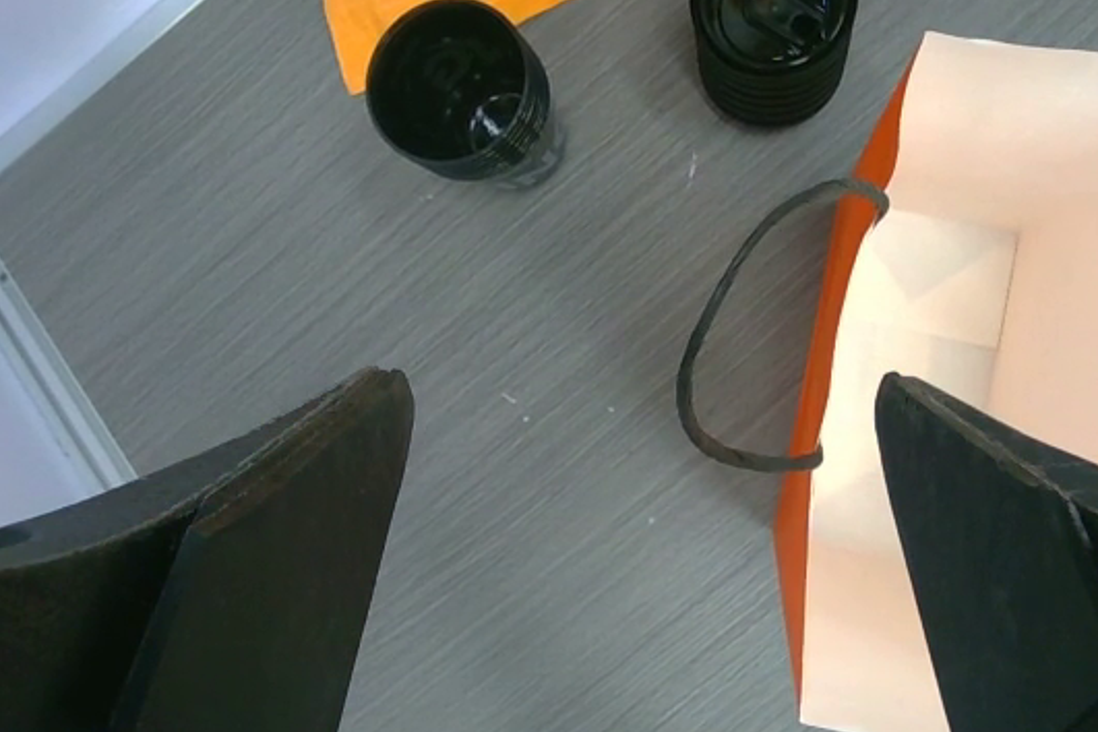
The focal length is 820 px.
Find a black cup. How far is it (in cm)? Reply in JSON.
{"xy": [458, 83], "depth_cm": 48.3}
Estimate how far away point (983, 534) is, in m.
0.102
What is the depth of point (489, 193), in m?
0.541
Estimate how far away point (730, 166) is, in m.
0.521
